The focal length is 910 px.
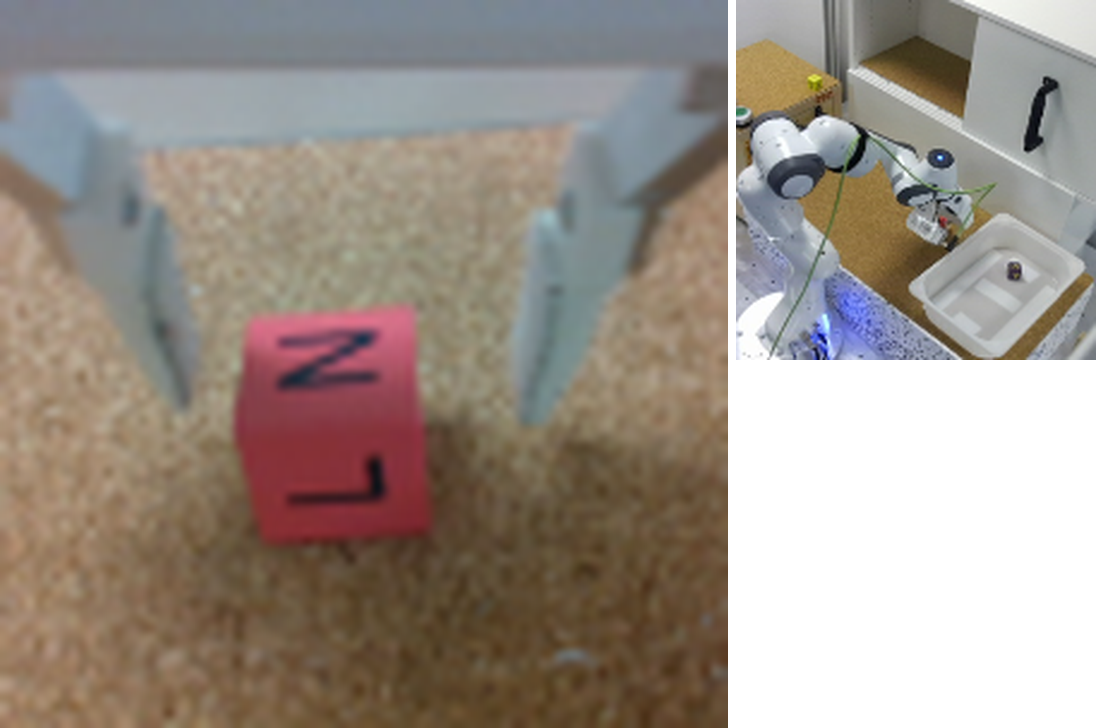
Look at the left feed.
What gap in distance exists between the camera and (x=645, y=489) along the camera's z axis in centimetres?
19.0

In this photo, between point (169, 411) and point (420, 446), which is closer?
point (420, 446)

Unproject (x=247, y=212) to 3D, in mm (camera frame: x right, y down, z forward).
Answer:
(-39, -48, 286)

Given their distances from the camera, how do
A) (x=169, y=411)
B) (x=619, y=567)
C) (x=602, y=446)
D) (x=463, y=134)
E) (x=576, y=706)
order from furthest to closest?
(x=463, y=134)
(x=169, y=411)
(x=602, y=446)
(x=619, y=567)
(x=576, y=706)

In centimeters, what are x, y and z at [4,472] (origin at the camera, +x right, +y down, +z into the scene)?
(-8.4, 2.4, 21.0)

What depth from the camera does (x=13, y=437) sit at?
21.8 centimetres

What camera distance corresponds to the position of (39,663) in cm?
17.1

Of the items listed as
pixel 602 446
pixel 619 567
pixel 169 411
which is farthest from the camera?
pixel 169 411

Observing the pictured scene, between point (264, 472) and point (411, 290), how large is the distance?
0.093 meters

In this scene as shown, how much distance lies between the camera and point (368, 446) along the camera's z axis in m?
0.168

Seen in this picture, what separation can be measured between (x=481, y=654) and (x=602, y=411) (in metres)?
0.068

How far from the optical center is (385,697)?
0.160 metres

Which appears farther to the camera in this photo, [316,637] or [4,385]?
[4,385]

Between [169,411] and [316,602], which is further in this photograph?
[169,411]

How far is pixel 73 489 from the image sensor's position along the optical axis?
8.01 inches

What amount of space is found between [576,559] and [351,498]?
0.149 feet

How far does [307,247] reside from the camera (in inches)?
10.58

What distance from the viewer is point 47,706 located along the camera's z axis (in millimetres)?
165

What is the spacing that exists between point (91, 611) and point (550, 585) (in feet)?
0.292

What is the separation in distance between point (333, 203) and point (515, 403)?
0.346ft

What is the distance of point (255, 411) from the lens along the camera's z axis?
16.9 centimetres

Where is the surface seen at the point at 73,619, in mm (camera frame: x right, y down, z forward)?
(-58, 49, 178)

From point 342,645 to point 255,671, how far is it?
0.053 feet
